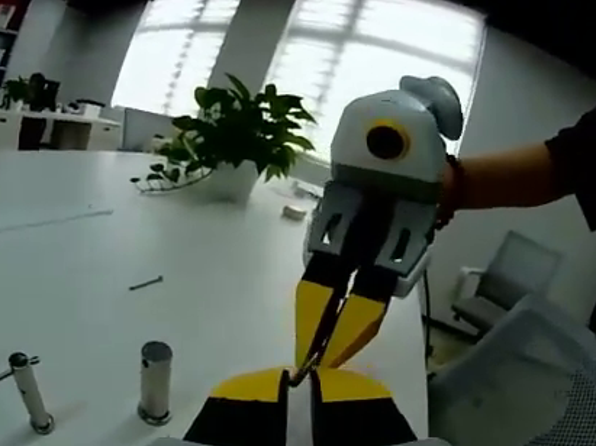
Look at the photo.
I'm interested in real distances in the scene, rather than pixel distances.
What distance is there between the point at (x=176, y=73) and the point at (x=57, y=235)? Round it. Say it as you would aloud.
Three hundred sixty-one centimetres.
Report the depth value at the point at (x=274, y=42). Round it. Say it as you would aloud.
Two hundred sixty-three centimetres.
Which is nearer to us in this shot, the point at (x=57, y=235) or the point at (x=170, y=6)?
The point at (x=57, y=235).
Depth of the point at (x=176, y=73) minus depth of the point at (x=490, y=47)? Round it. Say it as you would aloud.
One hundred twenty-six centimetres.
I want to know how far the point at (x=505, y=246) is from the camera. Round it. Say it as you would aloud.
One hundred ninety-one centimetres.
What distance is there between the point at (x=274, y=42) and the point at (x=170, y=6)? Round it. Say it as you would aloud.
Two hundred thirteen centimetres.
